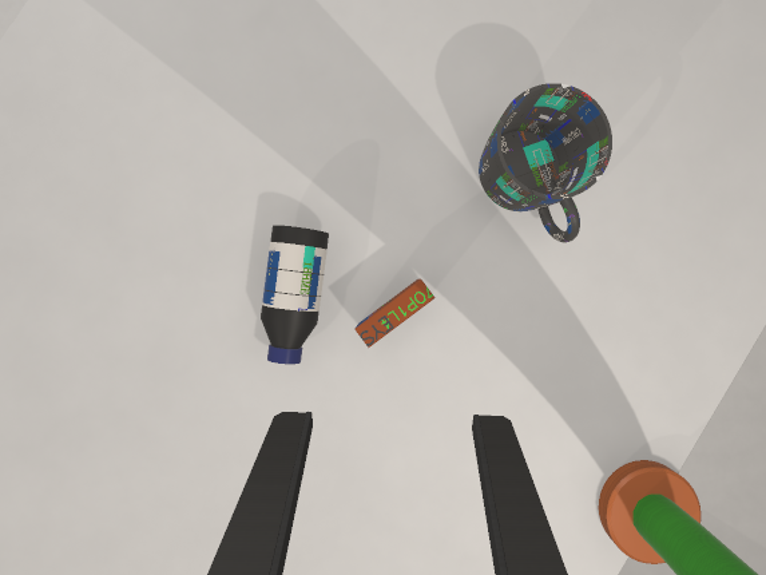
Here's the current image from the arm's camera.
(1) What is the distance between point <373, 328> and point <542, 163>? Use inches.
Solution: 9.0 inches
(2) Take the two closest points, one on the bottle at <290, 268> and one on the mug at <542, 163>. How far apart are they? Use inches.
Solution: 6.0 inches
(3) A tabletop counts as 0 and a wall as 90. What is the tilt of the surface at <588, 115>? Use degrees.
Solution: 89 deg
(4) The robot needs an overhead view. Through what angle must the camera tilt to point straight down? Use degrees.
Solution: 1 deg
